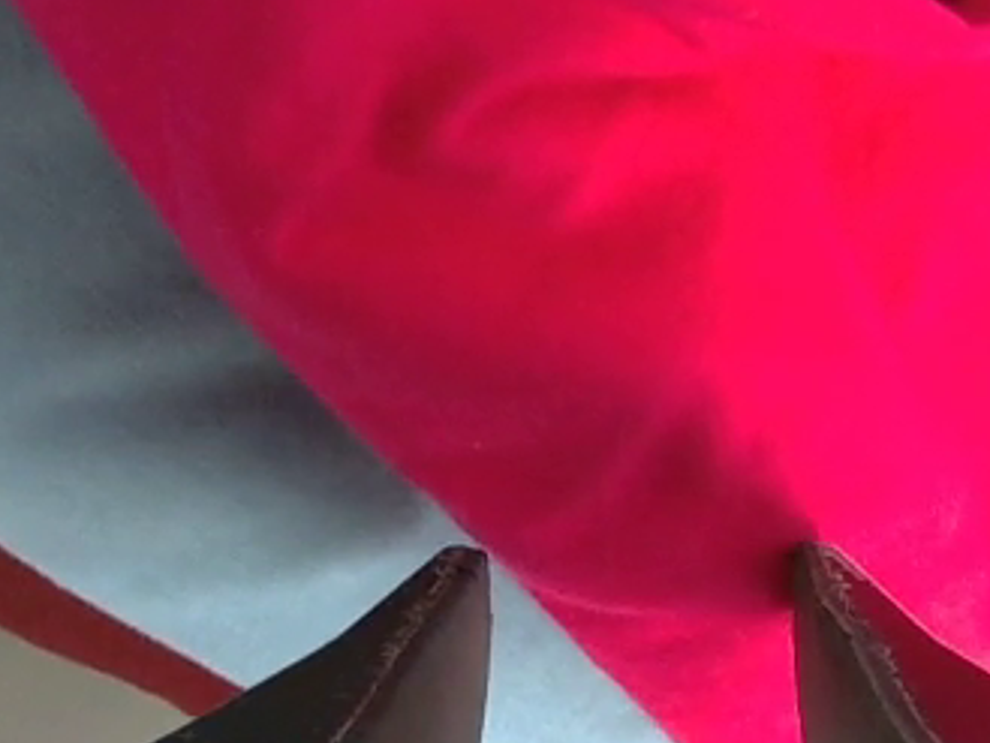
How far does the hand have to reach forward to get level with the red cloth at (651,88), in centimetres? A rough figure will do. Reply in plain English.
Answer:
The red cloth at (651,88) lies ahead of the gripper tips, along the gripper axis, by 3 cm.
